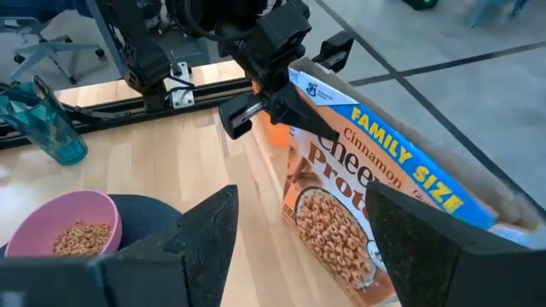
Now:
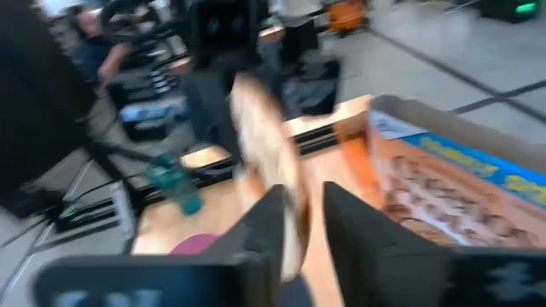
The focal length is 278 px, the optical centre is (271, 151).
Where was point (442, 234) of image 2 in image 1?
[341, 208]
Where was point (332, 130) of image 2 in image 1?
[250, 83]
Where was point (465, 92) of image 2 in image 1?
[371, 65]
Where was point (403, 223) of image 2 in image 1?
[309, 191]
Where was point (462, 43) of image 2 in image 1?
[377, 18]
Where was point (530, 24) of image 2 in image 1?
[428, 14]
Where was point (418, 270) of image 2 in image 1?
on the gripper
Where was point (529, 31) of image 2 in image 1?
[426, 20]
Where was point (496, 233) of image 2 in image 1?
hidden
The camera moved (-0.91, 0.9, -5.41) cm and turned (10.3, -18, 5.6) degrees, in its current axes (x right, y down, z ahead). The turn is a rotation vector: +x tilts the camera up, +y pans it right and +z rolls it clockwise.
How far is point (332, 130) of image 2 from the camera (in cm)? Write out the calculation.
Match in image 1: (250, 83)
Lens distortion: small
Without the rotation = (250, 83) rotated by (-10.3, 18, -5.6) degrees = (334, 132)
Disparity in x = 334 - 332 = 2 px, too small to triangulate
Depth by eye ≈ 79.3 cm
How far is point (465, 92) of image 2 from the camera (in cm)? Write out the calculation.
Match in image 1: (371, 65)
Lens distortion: small
Without the rotation = (371, 65) rotated by (-10.3, 18, -5.6) degrees = (470, 92)
Disparity in x = 470 - 465 = 5 px, too small to triangulate
Depth by eye ≈ 205.4 cm
